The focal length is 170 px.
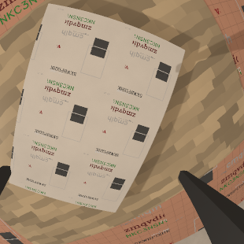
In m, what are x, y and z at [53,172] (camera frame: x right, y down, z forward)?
(-0.080, 0.062, 0.183)

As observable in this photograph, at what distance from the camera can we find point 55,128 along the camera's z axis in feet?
0.552

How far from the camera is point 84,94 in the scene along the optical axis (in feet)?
0.537

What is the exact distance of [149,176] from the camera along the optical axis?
0.239m

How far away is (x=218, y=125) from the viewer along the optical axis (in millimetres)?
237

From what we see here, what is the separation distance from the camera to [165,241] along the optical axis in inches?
12.37

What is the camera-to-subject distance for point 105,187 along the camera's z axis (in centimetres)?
20.1

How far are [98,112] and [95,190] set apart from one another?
10.2cm

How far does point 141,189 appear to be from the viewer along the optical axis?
0.799ft

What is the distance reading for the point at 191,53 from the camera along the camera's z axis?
197mm

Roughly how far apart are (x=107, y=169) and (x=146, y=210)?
0.439ft

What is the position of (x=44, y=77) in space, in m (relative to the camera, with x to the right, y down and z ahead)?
(-0.077, -0.045, 0.151)

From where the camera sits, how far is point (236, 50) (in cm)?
21.1

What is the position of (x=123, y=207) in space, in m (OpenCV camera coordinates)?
(0.007, 0.139, 0.250)
